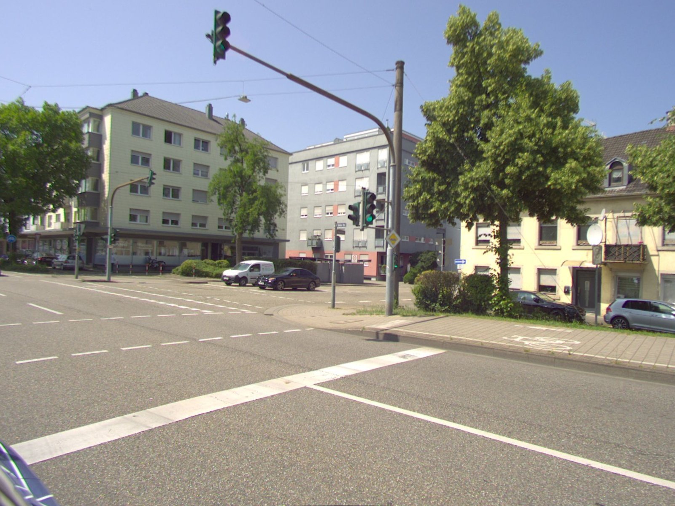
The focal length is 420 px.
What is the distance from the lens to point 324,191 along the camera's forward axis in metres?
66.4

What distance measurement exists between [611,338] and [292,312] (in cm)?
1004

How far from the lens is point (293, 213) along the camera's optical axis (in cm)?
7112

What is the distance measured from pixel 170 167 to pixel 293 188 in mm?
28122

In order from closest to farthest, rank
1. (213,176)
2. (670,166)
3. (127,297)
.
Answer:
(670,166)
(127,297)
(213,176)

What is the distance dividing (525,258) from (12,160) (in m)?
40.3

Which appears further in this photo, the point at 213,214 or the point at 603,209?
the point at 213,214

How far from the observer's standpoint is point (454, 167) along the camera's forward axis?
52.7 ft

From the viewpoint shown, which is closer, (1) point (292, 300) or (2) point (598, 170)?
(2) point (598, 170)

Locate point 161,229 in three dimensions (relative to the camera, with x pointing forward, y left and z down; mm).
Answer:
(44433, 18440, -2387)

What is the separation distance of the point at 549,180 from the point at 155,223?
39678 millimetres

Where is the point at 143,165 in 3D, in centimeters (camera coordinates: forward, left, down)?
(4580, 2098, -922)

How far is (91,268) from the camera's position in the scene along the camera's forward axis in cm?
4248

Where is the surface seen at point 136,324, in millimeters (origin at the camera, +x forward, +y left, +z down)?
(10133, 4804, 1653)

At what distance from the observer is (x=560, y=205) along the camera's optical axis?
55.1 feet

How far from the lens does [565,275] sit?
78.2 feet

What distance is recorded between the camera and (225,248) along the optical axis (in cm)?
5302

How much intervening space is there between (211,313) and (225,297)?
21.3 ft

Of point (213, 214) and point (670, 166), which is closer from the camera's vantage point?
point (670, 166)

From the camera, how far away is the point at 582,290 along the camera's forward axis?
23348 millimetres

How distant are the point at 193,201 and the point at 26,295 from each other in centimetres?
3220

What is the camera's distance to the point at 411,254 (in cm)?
6287

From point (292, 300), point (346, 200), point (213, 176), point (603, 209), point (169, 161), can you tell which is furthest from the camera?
point (346, 200)
